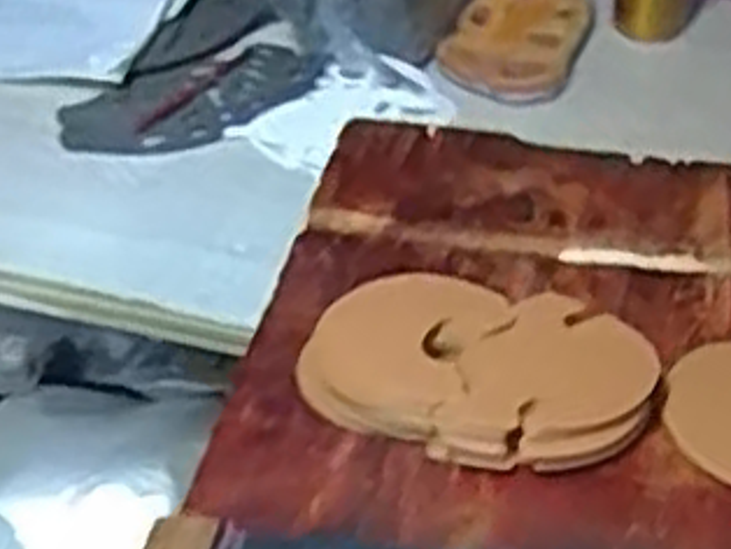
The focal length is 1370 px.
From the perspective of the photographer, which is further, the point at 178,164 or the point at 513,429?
the point at 178,164

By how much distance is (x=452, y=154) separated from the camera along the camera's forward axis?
0.916m

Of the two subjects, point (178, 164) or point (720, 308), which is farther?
point (178, 164)

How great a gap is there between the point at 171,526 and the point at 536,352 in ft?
0.681

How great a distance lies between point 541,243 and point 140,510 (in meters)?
0.670

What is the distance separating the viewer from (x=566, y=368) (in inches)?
27.55

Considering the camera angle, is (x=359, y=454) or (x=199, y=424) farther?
(x=199, y=424)

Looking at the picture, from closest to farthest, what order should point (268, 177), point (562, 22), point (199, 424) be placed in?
1. point (268, 177)
2. point (562, 22)
3. point (199, 424)

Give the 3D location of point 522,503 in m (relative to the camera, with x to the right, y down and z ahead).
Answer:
(0.079, 0.115, 0.679)

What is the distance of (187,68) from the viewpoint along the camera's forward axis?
1237 millimetres

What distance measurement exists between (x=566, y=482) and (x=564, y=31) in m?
0.663

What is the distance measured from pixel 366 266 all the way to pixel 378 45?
44.3cm

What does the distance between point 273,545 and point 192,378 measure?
0.811 metres

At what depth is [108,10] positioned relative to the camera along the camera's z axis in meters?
1.290

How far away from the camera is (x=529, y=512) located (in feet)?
2.214

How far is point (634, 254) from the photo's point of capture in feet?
2.695

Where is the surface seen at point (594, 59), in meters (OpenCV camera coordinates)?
(0.220, -0.206, 1.315)

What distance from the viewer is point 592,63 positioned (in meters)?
1.321

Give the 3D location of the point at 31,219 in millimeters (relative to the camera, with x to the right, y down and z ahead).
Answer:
(-277, -44, 1196)

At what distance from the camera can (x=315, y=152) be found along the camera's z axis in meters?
1.135

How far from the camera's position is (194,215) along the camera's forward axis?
1.148m

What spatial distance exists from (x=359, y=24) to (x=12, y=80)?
0.305 meters

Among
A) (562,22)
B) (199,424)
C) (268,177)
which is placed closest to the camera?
(268,177)
